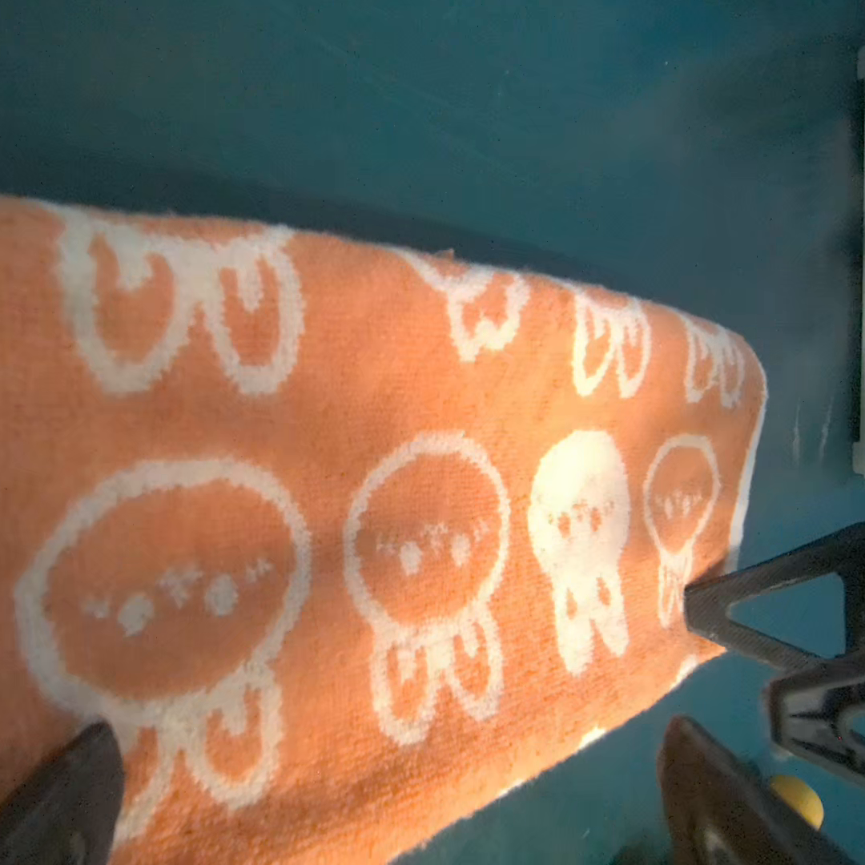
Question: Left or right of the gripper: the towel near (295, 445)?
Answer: left

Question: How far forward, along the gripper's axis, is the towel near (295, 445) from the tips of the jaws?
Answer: 0.031 m

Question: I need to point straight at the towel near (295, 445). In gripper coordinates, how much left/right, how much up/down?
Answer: left: 0.018 m, up: 0.034 m

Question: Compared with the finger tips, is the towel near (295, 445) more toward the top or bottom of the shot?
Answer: top

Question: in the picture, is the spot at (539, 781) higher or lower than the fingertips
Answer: lower

